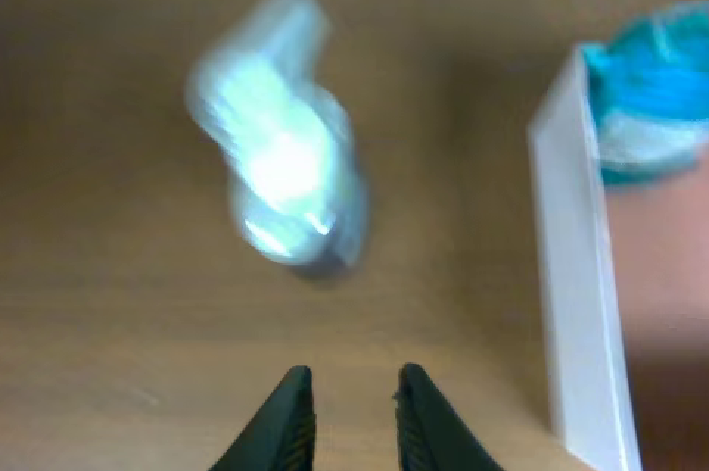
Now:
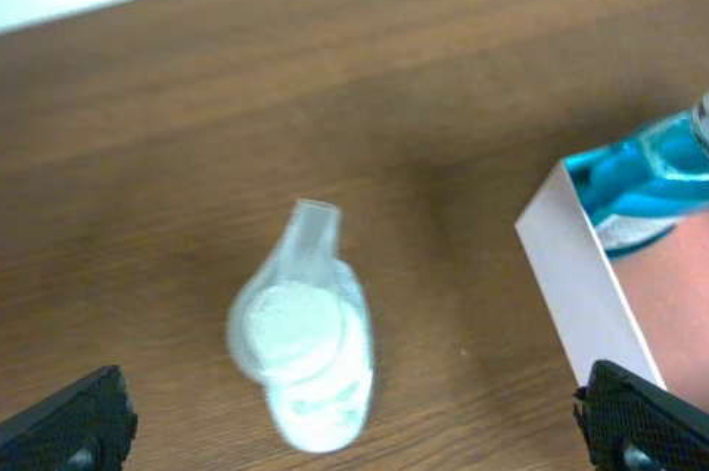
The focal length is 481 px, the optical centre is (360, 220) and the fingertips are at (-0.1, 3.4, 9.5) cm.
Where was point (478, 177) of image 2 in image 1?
[509, 80]
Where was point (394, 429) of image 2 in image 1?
[364, 293]
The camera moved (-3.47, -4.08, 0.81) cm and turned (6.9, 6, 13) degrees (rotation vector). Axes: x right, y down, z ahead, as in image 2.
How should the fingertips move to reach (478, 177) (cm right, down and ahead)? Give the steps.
In image 1: (509, 80)
Lens distortion: small
Corrected for the turn = (509, 80) rotated by (-6.9, -6, -13) degrees = (425, 120)
Shift in y = 120 - 177 = -57 px
Pixels from centre = 120 - 220 = -100 px
Depth = (focal length × move down - pixels from centre × move ahead) / shift = (481 × (-4.08) - (-100) × 0.81) / (-57) = (-1962.48 - (-81)) / (-57) = -1881.48 / (-57) = 33.0 cm
Right of the camera = (x - centre x) × depth / focal length = (478 - 360) × 33.0 / 481 = 8.1 cm
Down from the camera = (y - centre y) × depth / focal length = (177 - 220) × 33.0 / 481 = -3.0 cm
From the fingertips = (right, down, depth) - fingertips = (8.1, -3.0, 33.0) - (-0.1, 3.4, 9.5) = (8.2, -6.4, 23.5) cm
Would the fingertips close on that exact spot? no
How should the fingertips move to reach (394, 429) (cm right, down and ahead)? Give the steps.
In image 1: (364, 293)
Lens distortion: small
Corrected for the turn = (364, 293) rotated by (-6.9, -6, -13) degrees = (337, 356)
Shift in y = 356 - 429 = -73 px
Pixels from centre = 356 - 220 = 136 px
Depth = (focal length × move down - pixels from centre × move ahead) / shift = (481 × (-4.08) - 136 × 0.81) / (-73) = (-1962.48 - 110.16) / (-73) = -2072.64 / (-73) = 28.4 cm
Right of the camera = (x - centre x) × depth / focal length = (394 - 360) × 28.4 / 481 = 2.0 cm
Down from the camera = (y - centre y) × depth / focal length = (429 - 220) × 28.4 / 481 = 12.3 cm
From the fingertips = (right, down, depth) - fingertips = (2.0, 12.3, 28.4) - (-0.1, 3.4, 9.5) = (2.1, 8.9, 18.9) cm
Would the fingertips close on that exact spot? no
